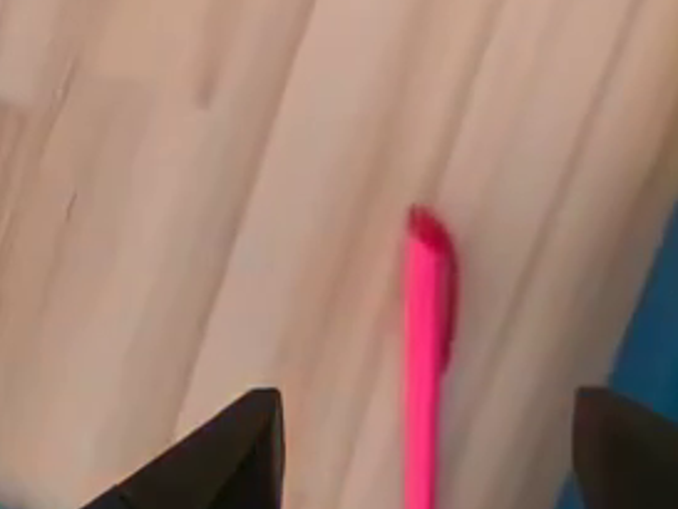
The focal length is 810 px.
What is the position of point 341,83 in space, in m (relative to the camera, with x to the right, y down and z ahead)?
(0.001, -0.054, 0.258)

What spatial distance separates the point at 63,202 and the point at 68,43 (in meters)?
0.051

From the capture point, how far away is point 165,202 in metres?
0.264

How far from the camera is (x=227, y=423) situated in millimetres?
91

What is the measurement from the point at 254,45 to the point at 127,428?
0.132 meters

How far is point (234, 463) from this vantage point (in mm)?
80

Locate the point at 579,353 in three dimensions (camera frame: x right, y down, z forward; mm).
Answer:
(78, 32, 257)

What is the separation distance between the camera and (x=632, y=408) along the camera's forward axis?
0.312 feet

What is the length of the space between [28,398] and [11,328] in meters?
0.024

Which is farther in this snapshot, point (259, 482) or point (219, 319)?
point (219, 319)

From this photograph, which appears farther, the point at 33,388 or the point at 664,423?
the point at 33,388

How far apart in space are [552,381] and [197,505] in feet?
0.674

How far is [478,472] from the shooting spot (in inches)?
10.28

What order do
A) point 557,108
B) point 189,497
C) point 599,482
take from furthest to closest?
point 557,108 > point 599,482 > point 189,497

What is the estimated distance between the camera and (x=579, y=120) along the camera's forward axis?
253 mm

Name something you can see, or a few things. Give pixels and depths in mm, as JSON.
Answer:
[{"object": "pink marker", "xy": [423, 408], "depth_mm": 256}]

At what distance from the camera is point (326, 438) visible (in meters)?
0.264

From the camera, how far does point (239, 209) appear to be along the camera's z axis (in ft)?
0.861
